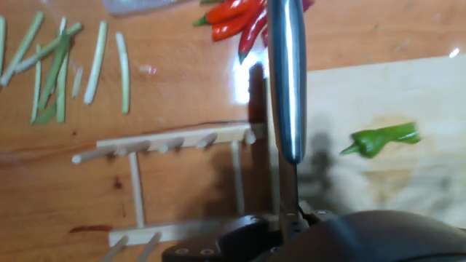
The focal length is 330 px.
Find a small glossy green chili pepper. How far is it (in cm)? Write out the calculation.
Pixel: (371, 140)
Opposite edges: (348, 147), (419, 135)
Apparent size = √((419 − 348)² + (147 − 135)²) = 72 px
True size ≈ 8.4 cm
Distance = focal length × true size ÷ apparent size = 330 × 8.4 ÷ 72 = 38.5 cm
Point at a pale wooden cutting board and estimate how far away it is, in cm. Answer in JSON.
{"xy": [382, 94], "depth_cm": 40.5}
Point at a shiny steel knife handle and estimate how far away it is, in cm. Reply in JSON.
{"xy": [287, 35], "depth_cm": 16.4}
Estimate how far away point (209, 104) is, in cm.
42.7
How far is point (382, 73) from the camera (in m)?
0.403
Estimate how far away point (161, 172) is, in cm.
43.4
